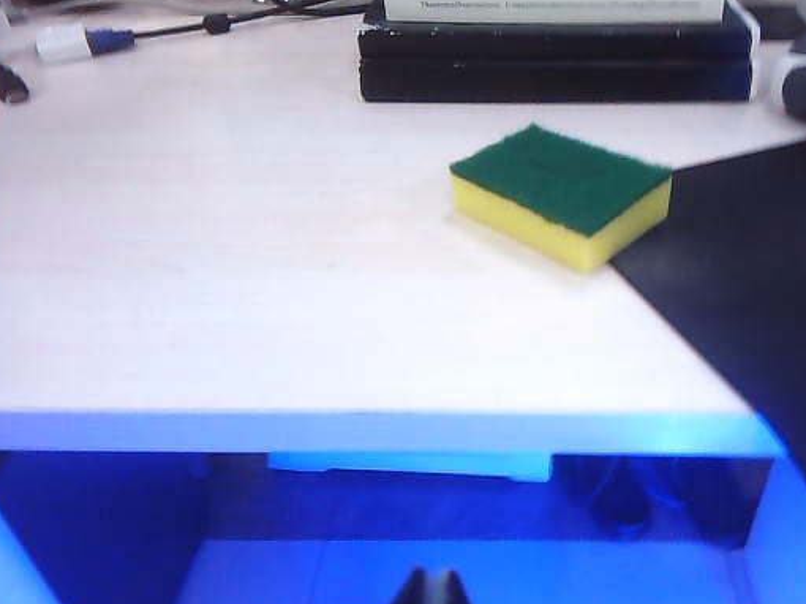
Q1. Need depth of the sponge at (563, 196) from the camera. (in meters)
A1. Maybe 0.368 meters.

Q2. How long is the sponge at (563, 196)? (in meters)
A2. About 0.112 meters.

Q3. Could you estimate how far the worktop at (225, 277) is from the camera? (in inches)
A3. The camera is 14.3 inches from the worktop at (225, 277).

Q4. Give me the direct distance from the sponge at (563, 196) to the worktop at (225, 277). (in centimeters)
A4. Straight line: 17.6 centimeters.

